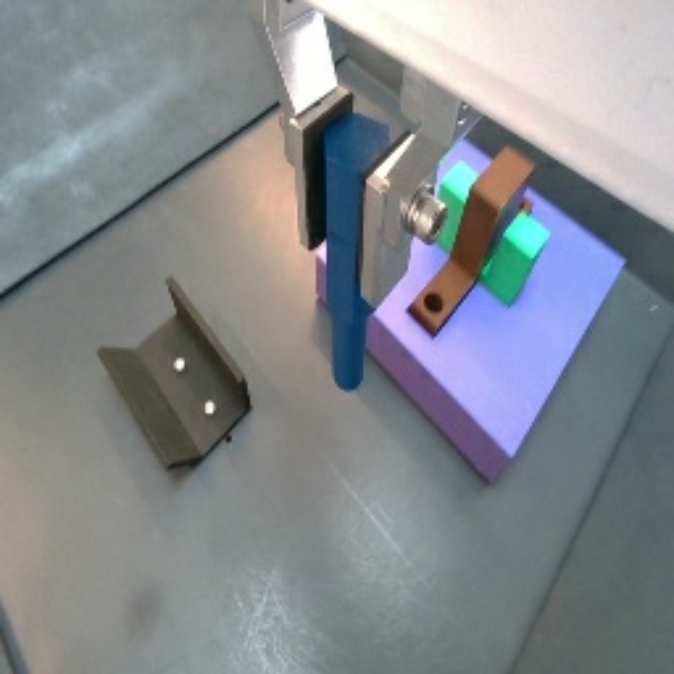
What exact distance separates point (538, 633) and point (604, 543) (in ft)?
0.263

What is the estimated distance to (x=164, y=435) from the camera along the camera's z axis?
36.1cm

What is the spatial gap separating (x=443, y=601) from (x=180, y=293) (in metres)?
0.316

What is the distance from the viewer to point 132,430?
15.43 inches

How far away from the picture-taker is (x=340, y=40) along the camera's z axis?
2.164 ft

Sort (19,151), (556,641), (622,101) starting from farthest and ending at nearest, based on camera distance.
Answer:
(19,151) > (556,641) > (622,101)

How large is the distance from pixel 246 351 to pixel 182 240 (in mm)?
147

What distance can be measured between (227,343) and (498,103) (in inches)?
15.46

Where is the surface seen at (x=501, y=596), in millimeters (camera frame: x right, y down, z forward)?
(144, 163, 340)

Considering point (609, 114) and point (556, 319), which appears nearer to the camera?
point (609, 114)

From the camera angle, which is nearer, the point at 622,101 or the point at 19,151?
the point at 622,101

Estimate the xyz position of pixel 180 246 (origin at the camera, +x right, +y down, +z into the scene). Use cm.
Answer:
(-17.9, -8.2, 49.2)

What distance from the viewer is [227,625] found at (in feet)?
1.069

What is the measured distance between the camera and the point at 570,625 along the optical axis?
1.016ft

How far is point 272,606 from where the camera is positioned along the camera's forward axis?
0.332 metres

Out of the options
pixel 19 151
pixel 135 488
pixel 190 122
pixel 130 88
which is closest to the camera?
pixel 135 488

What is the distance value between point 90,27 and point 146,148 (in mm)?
110

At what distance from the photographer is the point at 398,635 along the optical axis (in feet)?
1.070

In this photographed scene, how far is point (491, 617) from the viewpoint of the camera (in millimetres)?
333

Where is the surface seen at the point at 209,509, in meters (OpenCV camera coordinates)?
(-0.107, 0.115, 0.363)

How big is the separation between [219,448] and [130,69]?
0.375 meters

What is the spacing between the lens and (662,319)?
18.30 inches

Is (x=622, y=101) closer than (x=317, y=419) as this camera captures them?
Yes
